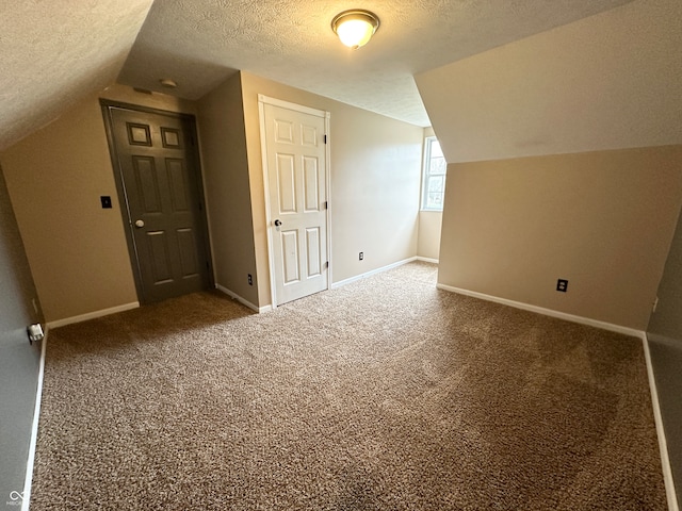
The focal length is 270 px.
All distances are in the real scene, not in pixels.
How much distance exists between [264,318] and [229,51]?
2.19 metres

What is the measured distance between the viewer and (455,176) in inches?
122

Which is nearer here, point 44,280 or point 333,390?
point 333,390

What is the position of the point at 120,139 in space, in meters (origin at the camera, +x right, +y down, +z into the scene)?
(-2.08, -1.09, 2.60)

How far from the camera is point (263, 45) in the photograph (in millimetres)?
1890

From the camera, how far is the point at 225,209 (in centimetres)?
295

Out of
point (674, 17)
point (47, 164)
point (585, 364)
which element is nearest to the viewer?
point (674, 17)

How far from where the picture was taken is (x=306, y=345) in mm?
2193

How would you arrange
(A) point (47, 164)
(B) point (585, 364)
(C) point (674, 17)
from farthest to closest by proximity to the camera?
1. (A) point (47, 164)
2. (B) point (585, 364)
3. (C) point (674, 17)

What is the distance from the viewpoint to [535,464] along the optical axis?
1222 mm

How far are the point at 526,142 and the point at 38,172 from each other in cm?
418

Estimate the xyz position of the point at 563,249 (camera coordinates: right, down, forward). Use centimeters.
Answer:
(206, -5, 254)

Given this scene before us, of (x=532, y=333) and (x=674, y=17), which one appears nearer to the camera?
(x=674, y=17)

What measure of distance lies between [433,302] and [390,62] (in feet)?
7.51

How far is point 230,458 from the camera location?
4.15 ft

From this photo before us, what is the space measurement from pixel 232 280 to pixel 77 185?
1.59 meters

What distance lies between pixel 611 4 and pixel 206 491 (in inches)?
119

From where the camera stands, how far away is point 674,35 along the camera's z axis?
4.81 feet

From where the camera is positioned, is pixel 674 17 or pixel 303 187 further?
pixel 303 187

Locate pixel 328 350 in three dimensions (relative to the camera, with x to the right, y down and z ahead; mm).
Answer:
(-94, 734, 2115)

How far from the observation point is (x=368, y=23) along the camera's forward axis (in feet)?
5.16

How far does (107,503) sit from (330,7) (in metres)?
2.54

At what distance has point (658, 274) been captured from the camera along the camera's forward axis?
2.13 metres
